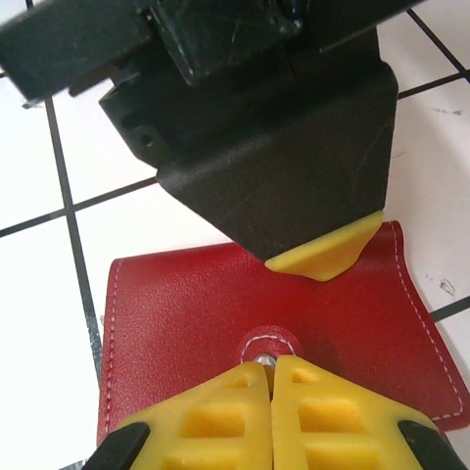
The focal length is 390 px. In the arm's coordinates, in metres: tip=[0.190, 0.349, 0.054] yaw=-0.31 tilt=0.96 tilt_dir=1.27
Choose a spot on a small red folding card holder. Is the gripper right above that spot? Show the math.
Small red folding card holder: at (189, 312)
Spot straight below the gripper: (273, 401)
Gap right in the picture ~ -0.028 m
Gap up in the picture ~ 0.028 m
Picture right, in the arm's axes = (cos(yaw), sin(yaw)) = (cos(-0.31), sin(-0.31)) = (0.952, -0.305)
Picture up, in the arm's axes = (-sin(yaw), cos(yaw)) = (0.305, 0.952)
Move = gap right * picture right + gap up * picture up = -0.028 * (0.952, -0.305) + 0.028 * (0.305, 0.952) = (-0.018, 0.035) m
New position = tip + move = (0.190, 0.349) + (-0.018, 0.035) = (0.172, 0.384) m
Length of the move = sqrt((-0.018)**2 + 0.035**2) = 0.039 m
Lined up (within 0.02 m)? 0.039 >= 0.02, so no
